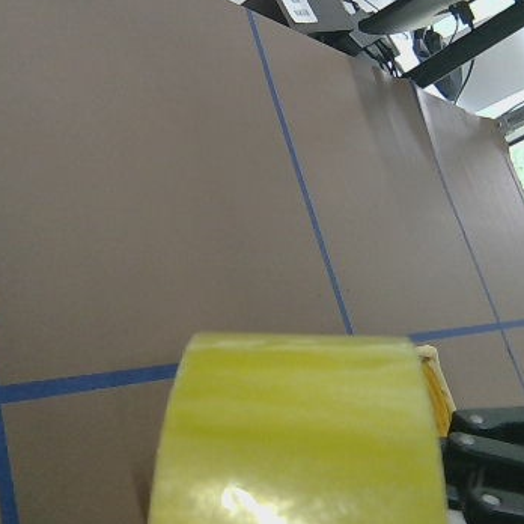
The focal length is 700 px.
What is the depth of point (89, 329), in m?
0.454
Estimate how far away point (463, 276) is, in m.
0.966
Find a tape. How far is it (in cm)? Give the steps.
Pixel: (309, 458)
Edge pixels: (157, 456), (441, 456)
Apparent span = 441 - 157 = 284 px
Real span ~ 6.2 cm
Depth = focal length * real span / apparent span = 700 * 6.2 / 284 = 15.3 cm
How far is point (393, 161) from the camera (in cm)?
94.5
